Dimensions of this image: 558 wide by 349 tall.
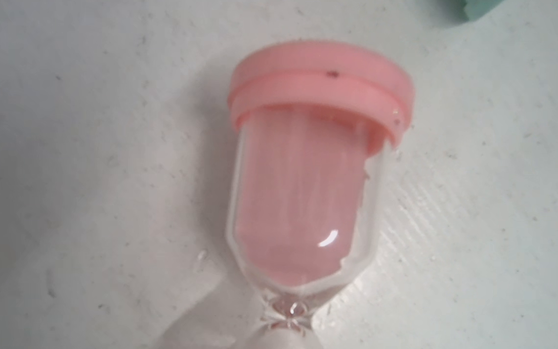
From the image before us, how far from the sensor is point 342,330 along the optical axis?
10.4 cm

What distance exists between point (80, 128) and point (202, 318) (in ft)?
0.205

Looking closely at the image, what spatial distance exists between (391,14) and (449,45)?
2.3 cm

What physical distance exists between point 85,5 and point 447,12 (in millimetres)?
114

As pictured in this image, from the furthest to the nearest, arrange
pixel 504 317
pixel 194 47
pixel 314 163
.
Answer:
pixel 504 317
pixel 194 47
pixel 314 163

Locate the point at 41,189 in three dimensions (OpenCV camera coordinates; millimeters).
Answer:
(-67, 4, 84)

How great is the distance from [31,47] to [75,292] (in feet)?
0.215

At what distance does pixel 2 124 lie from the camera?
84 mm

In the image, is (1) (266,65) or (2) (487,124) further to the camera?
(2) (487,124)

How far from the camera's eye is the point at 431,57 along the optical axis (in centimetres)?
12.4

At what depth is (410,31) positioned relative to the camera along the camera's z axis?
0.403ft

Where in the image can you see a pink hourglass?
(305, 187)

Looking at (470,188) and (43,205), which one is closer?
(43,205)

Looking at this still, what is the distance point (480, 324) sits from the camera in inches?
4.74

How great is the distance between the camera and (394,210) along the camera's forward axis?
0.375ft

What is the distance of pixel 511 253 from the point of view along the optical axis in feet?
0.417

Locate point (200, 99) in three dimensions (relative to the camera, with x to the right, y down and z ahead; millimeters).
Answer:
(-24, -20, 99)

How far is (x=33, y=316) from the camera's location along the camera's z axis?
0.256ft
